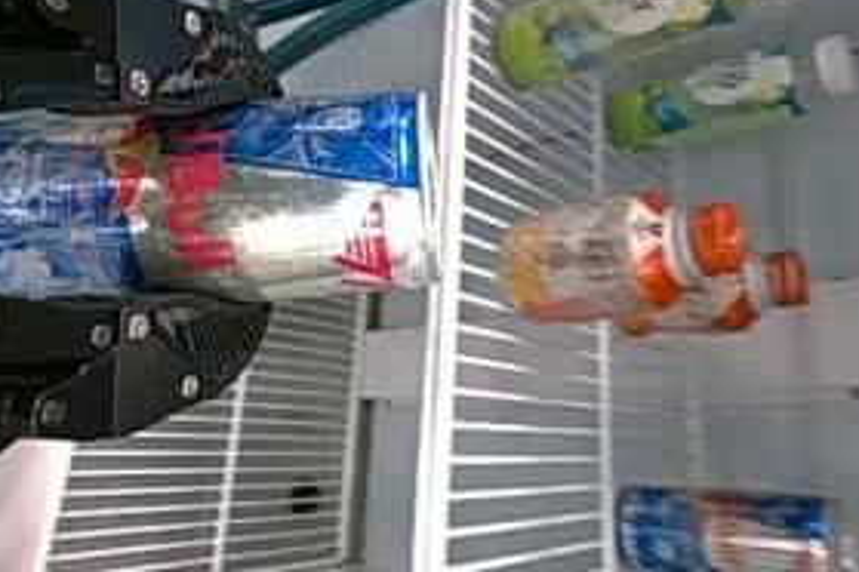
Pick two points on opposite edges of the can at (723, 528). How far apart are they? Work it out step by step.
Physical span: about 13.4 cm
Edge pixels: (617, 528), (845, 528)
Span in the image = 845 - 617 = 228 px
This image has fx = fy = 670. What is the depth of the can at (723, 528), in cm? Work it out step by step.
Depth = focal length * physical span / span in the image = 670 * 13.4 / 228 = 39.4 cm
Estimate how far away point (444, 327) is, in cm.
35.7
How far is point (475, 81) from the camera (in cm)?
43.6
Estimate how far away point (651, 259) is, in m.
0.340
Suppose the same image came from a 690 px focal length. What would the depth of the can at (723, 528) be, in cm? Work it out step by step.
Depth = focal length * physical span / span in the image = 690 * 13.4 / 228 = 40.6 cm
